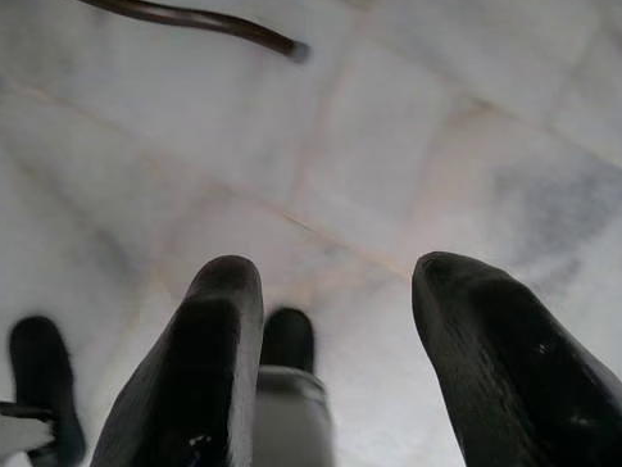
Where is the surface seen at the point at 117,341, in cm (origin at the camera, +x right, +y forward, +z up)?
(-24.2, 63.6, -13.6)

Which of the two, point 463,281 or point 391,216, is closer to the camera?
point 463,281

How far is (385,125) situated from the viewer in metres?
0.674

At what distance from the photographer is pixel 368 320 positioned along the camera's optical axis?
64.7 cm

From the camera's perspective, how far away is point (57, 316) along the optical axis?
63.9cm

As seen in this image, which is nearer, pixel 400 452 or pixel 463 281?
pixel 463 281

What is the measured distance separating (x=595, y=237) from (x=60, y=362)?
2.243 ft

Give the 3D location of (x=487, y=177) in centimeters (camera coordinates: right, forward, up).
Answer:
(22.4, 67.1, 7.0)

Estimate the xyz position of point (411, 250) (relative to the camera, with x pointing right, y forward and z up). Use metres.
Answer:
(0.124, 0.657, -0.022)

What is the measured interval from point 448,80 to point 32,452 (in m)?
0.672

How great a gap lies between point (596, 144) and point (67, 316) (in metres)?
0.708

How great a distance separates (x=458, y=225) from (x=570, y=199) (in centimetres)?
14.6

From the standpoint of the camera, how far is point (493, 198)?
0.669m

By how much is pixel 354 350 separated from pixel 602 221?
1.154 ft

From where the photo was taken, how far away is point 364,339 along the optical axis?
25.38 inches

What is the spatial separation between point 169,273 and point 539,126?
50.7cm

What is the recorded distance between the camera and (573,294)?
0.662m

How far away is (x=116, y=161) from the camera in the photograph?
663 millimetres

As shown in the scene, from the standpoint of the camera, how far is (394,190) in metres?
0.664

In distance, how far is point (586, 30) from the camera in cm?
70.4

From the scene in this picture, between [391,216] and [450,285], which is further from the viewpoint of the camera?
[391,216]
